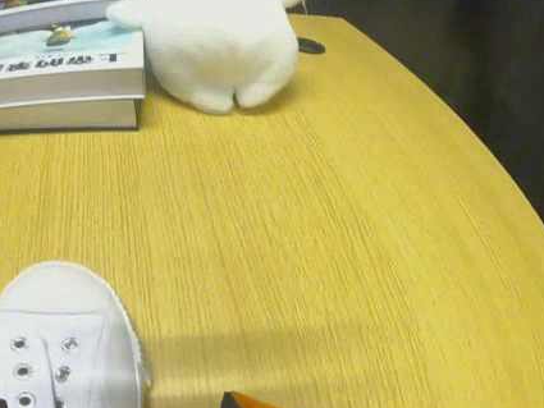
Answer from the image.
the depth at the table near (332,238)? Approx. 292 mm.
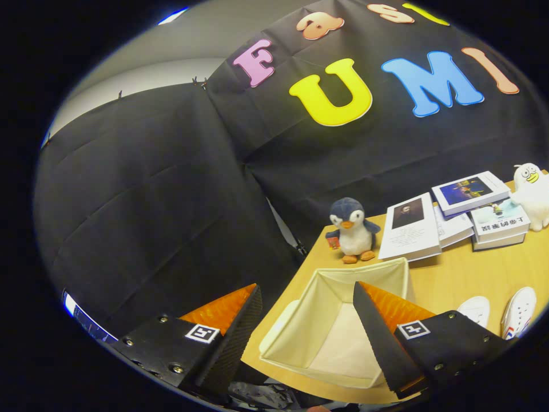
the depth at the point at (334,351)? Approx. 275 mm.
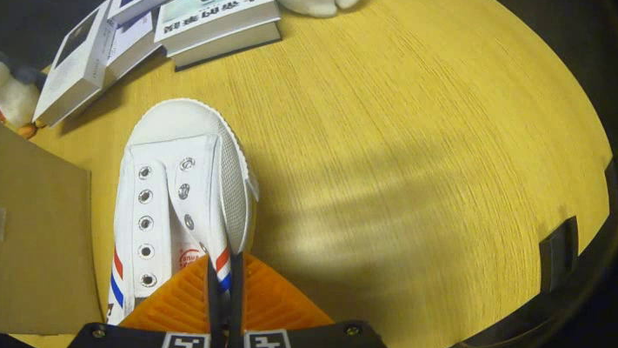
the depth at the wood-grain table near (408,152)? Approx. 254 mm.
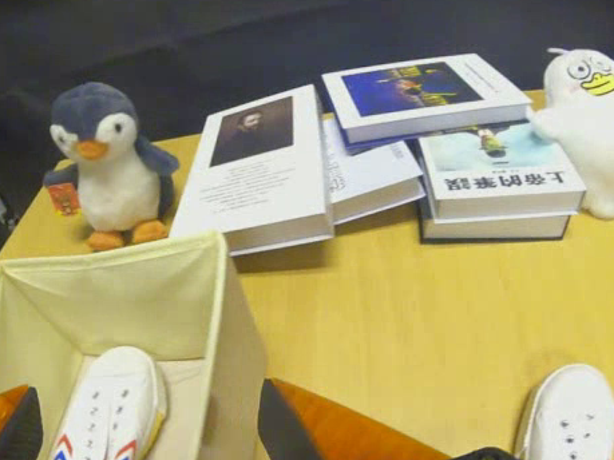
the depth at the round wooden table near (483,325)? Approx. 374 mm.
